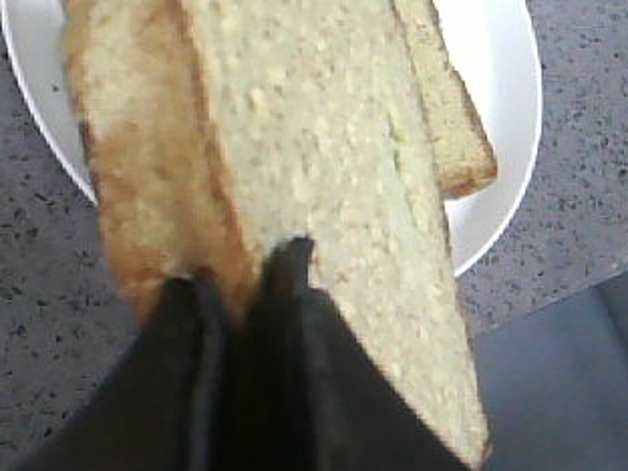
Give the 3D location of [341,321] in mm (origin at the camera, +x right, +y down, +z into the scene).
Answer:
(3, 10, 113)

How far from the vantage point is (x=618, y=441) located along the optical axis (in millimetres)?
1387

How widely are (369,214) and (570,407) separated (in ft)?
4.178

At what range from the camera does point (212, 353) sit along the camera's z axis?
0.106 meters

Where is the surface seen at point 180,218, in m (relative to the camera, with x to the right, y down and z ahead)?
(-0.017, -0.002, 0.122)

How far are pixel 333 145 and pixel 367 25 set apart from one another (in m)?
0.032

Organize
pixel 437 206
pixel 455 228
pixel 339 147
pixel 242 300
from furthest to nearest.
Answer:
pixel 455 228, pixel 437 206, pixel 339 147, pixel 242 300

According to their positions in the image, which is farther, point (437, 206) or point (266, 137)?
point (437, 206)

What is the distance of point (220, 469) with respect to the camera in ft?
0.376

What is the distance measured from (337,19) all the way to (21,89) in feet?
0.468

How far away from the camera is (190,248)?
0.122 metres

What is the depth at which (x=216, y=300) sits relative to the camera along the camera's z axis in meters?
0.119

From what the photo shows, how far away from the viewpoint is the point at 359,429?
3.48 inches

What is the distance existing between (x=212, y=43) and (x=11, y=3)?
0.525 ft

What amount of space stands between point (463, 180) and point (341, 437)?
0.235 m

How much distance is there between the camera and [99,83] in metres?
0.124

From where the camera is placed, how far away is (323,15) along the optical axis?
0.514 feet

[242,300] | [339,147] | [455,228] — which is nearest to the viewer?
[242,300]

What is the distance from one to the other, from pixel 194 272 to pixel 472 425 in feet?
0.280

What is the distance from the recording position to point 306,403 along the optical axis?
0.095m

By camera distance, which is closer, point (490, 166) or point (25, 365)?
point (25, 365)

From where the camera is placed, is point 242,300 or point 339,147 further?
point 339,147

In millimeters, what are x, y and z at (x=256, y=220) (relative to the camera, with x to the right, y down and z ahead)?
(-7, -2, 126)
